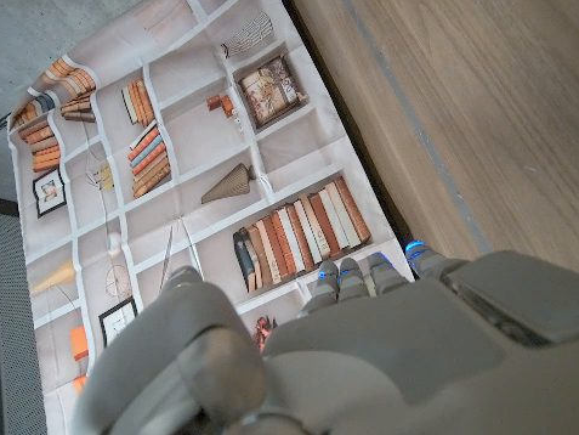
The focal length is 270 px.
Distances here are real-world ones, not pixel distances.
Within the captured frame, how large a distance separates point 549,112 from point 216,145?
23.11 inches

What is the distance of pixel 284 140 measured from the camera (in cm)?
59.3

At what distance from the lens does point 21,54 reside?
826 millimetres

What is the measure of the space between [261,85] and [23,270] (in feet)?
4.688

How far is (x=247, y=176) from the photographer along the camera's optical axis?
1.932 ft

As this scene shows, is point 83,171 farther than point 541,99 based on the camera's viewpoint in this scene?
Yes

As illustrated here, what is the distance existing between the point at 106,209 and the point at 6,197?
114.5 centimetres

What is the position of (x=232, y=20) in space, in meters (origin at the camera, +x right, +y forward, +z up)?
(-0.151, 0.723, 0.473)

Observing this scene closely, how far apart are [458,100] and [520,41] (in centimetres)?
7.0

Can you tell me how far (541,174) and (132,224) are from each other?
70.0cm

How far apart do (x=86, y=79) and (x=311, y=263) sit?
2.567ft

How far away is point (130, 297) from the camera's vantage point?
23.01 inches

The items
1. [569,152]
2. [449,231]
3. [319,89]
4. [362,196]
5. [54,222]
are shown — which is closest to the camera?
[569,152]

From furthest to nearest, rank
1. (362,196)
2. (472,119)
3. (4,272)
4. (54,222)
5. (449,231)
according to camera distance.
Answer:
(4,272)
(54,222)
(362,196)
(449,231)
(472,119)

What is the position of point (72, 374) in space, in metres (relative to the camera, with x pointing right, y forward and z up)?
(-0.486, 0.569, -0.323)

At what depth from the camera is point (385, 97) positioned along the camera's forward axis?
373 mm

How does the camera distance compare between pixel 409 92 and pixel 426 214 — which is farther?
pixel 426 214

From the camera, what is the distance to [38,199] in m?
0.702

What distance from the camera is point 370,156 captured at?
0.542 metres

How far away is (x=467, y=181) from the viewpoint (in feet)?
0.859

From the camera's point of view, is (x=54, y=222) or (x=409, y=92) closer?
(x=409, y=92)

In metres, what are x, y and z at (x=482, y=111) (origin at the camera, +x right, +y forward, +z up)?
(0.144, 0.210, 0.073)

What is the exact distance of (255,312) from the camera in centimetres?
51.6
